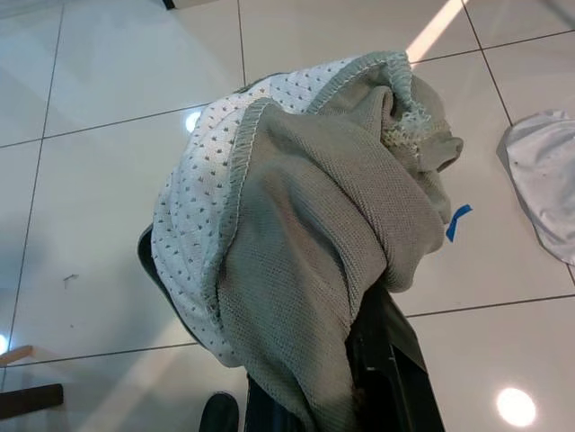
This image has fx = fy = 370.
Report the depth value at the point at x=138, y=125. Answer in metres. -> 0.911
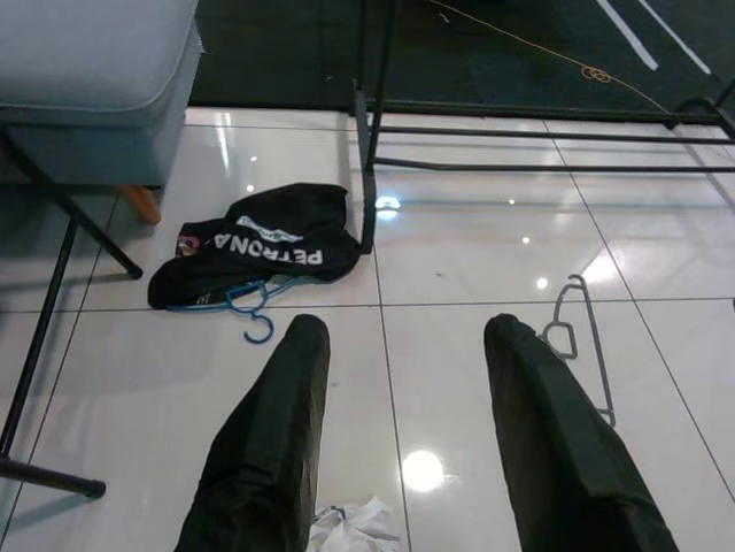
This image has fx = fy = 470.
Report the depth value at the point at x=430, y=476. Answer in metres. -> 0.714
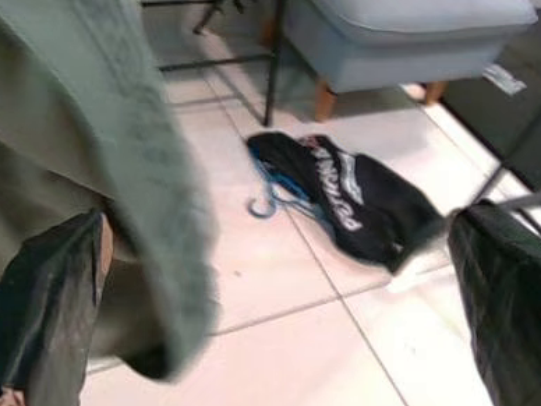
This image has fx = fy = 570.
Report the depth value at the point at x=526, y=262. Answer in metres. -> 0.086
